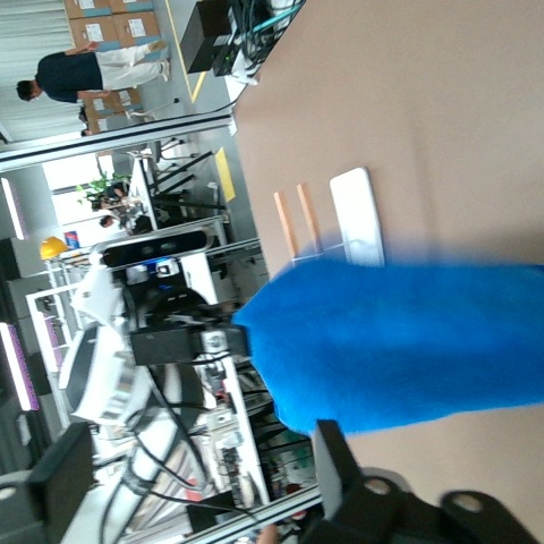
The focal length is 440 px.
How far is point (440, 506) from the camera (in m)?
0.103
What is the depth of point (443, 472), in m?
0.725
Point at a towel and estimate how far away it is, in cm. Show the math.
Location: (433, 339)
Endpoints: (411, 264), (411, 424)
Apparent size = 424 - 264 = 160 px
Physical size ≈ 10.9 cm
Depth = focal length · physical size / apparent size = 440 · 10.9 / 160 = 30.0 cm
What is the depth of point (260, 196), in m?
1.230
